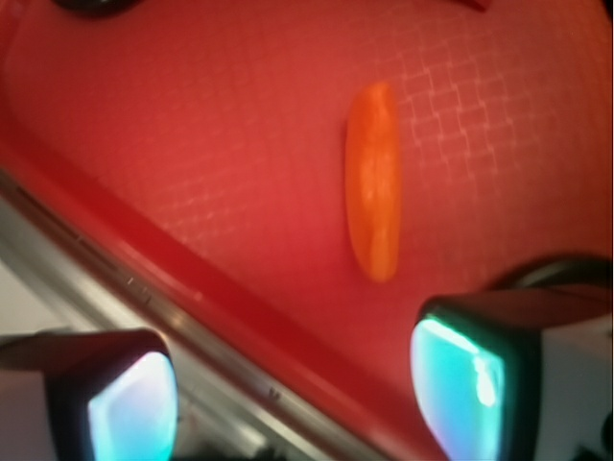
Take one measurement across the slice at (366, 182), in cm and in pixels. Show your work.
Physical size: about 1.9 cm
Opposite edges: (343, 182), (402, 182)
Size in the image = 402 - 343 = 59 px
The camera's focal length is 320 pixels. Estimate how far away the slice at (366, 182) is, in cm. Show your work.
Distance from the camera = focal length * physical size / size in the image = 320 * 1.9 / 59 = 10.3 cm
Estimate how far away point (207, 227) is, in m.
0.13
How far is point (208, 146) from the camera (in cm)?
13.0
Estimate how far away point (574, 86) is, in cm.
9.9
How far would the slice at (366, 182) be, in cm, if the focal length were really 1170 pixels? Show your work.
Distance from the camera = focal length * physical size / size in the image = 1170 * 1.9 / 59 = 37.7 cm
